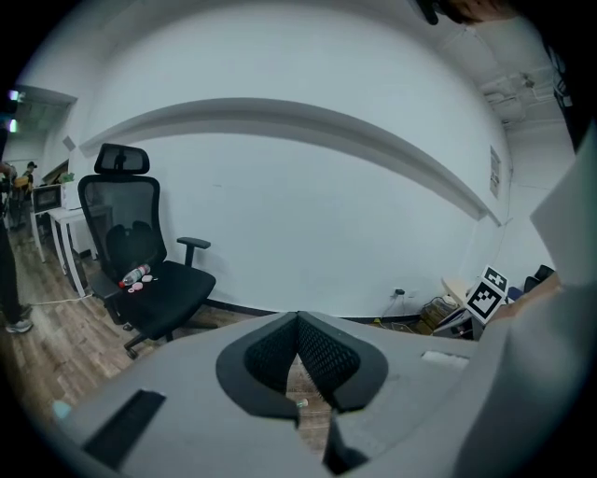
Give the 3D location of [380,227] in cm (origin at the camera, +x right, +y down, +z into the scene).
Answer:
(58.7, -9.4, 91.3)

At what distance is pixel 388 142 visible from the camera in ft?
2.307

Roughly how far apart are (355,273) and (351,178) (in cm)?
67.4

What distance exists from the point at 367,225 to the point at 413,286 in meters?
0.862

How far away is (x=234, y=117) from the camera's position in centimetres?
67.1

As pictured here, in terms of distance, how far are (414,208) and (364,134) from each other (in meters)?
0.655

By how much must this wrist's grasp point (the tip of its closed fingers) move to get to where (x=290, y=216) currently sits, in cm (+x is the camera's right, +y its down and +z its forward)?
(-4.9, -20.6, 75.9)

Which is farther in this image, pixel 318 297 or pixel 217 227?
pixel 318 297

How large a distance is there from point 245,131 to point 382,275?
143.1 cm

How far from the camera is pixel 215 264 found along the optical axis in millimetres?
947

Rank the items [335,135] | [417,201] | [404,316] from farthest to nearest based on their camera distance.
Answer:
[404,316] > [417,201] > [335,135]

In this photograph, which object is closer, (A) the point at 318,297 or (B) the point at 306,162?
(B) the point at 306,162

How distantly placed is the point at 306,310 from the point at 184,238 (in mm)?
1050

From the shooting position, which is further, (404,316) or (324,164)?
(404,316)

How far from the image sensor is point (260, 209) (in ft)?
2.788

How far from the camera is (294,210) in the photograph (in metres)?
0.861

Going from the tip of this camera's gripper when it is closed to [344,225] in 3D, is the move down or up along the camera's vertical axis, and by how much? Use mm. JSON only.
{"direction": "up", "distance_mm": 153}

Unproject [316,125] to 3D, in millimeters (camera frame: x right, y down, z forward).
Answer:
(119, -699, 714)

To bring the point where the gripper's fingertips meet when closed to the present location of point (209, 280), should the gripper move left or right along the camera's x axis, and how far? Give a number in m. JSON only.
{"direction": "left", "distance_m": 0.527}

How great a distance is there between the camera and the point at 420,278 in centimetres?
107.6

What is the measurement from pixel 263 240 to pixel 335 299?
2.400 ft

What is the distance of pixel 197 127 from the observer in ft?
2.183

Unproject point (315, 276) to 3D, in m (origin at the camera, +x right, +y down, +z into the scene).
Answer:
(0.135, 0.264, 1.002)

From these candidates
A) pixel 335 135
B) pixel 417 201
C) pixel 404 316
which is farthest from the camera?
pixel 404 316

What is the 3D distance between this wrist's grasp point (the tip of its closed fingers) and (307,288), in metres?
0.975

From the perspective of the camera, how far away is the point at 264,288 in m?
1.018

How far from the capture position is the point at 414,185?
83.0 centimetres
